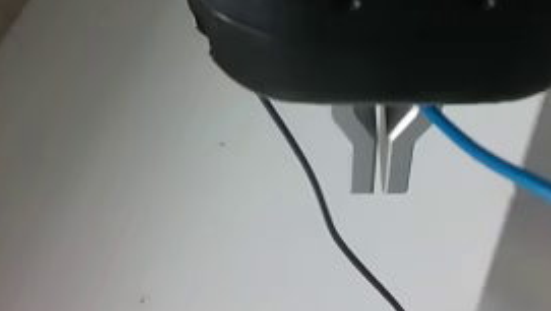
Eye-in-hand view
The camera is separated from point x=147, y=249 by 1.457 metres.
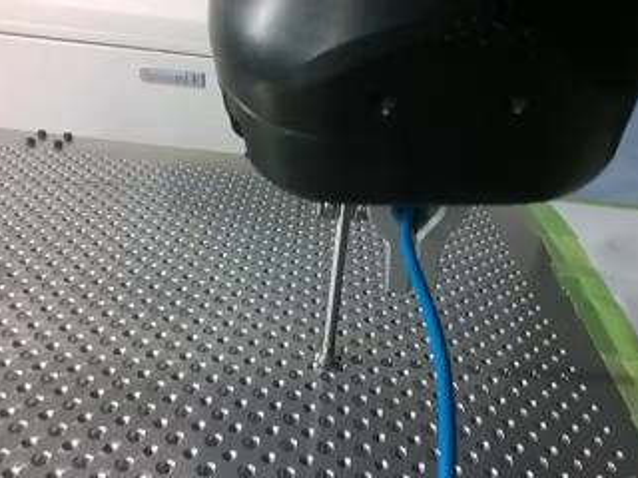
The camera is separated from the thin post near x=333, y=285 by 0.370 metres.
